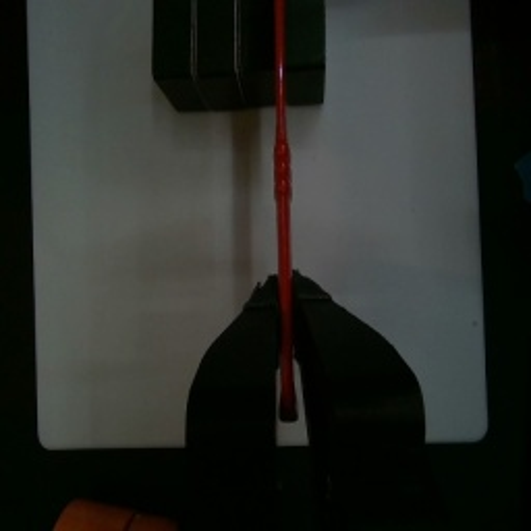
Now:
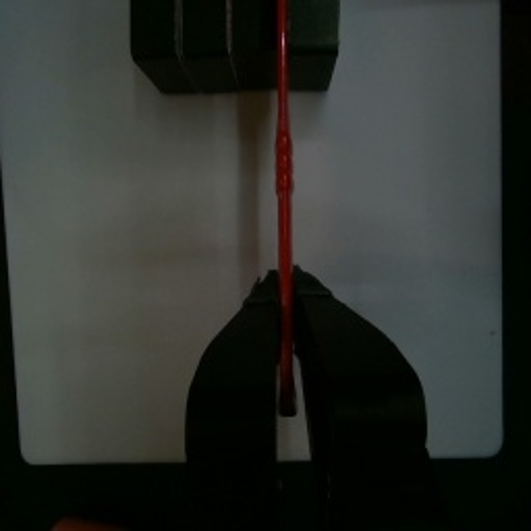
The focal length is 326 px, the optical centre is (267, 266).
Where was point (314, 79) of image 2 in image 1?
[308, 94]
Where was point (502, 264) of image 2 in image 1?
[481, 260]
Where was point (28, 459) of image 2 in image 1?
[45, 445]
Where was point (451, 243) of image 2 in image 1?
[434, 241]
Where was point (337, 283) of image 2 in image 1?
[331, 278]
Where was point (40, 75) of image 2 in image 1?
[71, 97]
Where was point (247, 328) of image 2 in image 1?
on the gripper
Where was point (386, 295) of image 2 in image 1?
[377, 289]
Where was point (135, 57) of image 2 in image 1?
[156, 77]
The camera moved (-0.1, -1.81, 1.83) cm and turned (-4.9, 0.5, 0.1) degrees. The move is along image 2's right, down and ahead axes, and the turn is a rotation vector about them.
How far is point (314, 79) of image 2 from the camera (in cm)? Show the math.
Same point in image 1: (308, 94)
Lens distortion: small, but non-square pixels can throw off triangulation
Estimated depth ≈ 15.6 cm
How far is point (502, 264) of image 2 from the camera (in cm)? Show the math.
Same point in image 1: (481, 260)
Lens distortion: small
Corrected for the turn = (481, 260) rotated by (4.9, -0.5, -0.1) degrees = (478, 232)
Disparity in y = 232 - 264 = -32 px
Pixels from centre = 232 - 266 = -34 px
Depth = (focal length × move down - pixels from centre × move ahead) / disparity = (326 × (-1.81) - (-34) × 1.83) / (-32) = (-590.06 - (-62.22)) / (-32) = -527.84 / (-32) = 16.5 cm
